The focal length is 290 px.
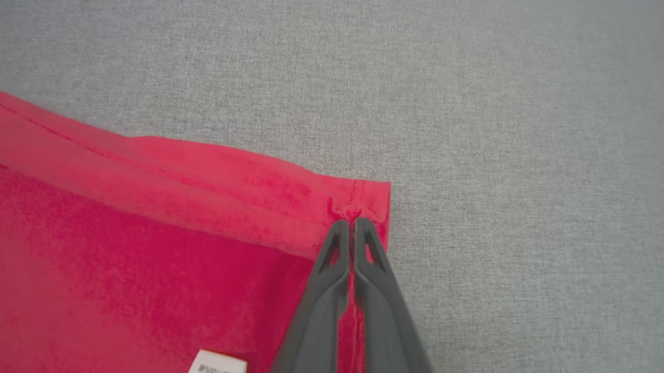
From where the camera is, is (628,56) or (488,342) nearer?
(488,342)

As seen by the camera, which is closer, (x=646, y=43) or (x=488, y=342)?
(x=488, y=342)

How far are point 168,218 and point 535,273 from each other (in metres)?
0.18

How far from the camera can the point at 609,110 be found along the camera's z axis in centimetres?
17.3

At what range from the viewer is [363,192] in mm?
140

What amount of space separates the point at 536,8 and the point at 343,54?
5.93 inches

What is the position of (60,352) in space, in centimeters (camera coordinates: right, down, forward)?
(-11.0, 6.7, 11.9)

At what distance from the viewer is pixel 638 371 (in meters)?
0.14

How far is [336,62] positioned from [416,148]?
6.9 cm

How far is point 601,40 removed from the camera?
0.19m

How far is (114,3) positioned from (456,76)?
214 mm

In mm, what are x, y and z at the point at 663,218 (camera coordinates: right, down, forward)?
(200, 20, 158)

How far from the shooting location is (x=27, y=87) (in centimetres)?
15.9

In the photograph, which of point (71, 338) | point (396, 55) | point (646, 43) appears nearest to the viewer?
point (71, 338)

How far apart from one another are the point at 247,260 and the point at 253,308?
20 mm

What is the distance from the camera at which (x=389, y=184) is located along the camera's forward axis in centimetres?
14.8

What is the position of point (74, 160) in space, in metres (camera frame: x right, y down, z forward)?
(-0.113, -0.011, 0.131)

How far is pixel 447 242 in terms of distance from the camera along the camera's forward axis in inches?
5.77

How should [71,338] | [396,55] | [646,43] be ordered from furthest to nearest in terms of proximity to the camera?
1. [646,43]
2. [396,55]
3. [71,338]

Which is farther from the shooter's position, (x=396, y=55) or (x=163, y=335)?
(x=396, y=55)

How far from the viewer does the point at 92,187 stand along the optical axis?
5.16 inches

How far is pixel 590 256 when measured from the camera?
0.492 feet
